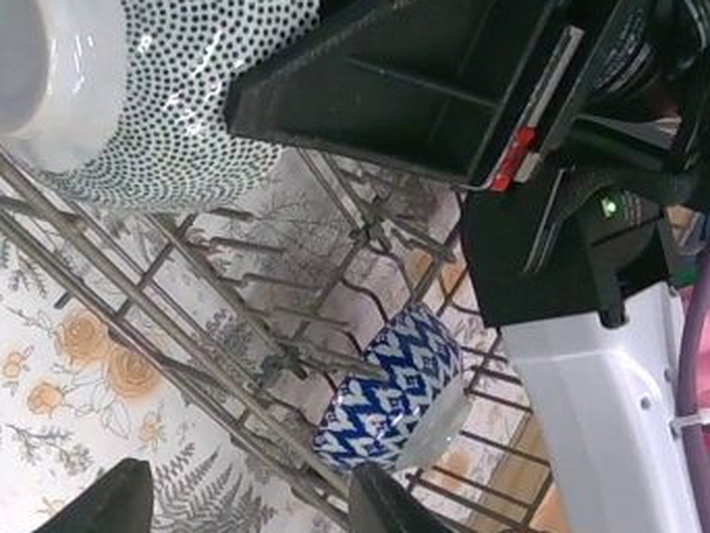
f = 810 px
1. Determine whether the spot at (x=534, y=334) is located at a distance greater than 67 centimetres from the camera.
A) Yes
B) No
B)
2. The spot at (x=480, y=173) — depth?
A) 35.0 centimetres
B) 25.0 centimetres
B)
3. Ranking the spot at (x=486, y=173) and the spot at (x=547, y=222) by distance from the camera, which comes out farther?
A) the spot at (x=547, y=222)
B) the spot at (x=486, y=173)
A)
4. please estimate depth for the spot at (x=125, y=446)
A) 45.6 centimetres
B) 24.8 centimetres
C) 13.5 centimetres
A)
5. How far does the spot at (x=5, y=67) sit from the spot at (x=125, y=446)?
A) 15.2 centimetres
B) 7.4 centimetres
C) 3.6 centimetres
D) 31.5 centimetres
D)
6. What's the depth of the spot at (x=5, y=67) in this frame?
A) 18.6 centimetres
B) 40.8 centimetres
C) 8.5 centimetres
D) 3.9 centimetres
A)
